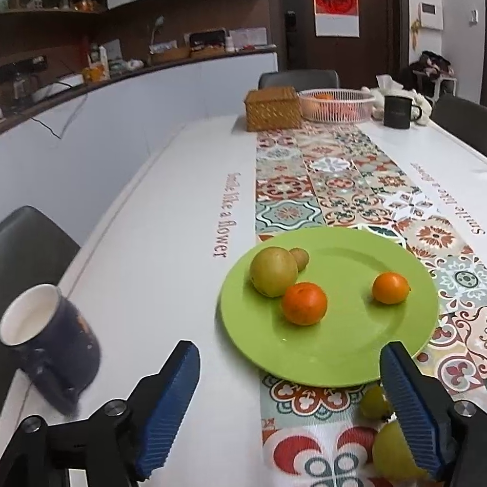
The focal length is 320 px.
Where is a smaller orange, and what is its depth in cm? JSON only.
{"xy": [391, 288], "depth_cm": 28.7}
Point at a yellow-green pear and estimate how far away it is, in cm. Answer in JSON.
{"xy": [274, 271], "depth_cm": 29.9}
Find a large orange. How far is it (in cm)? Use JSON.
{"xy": [304, 304], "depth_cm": 27.1}
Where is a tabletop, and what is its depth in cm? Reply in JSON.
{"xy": [170, 245], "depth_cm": 42.0}
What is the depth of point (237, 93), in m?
1.677
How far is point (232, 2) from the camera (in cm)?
148.3
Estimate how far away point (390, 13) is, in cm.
169.8
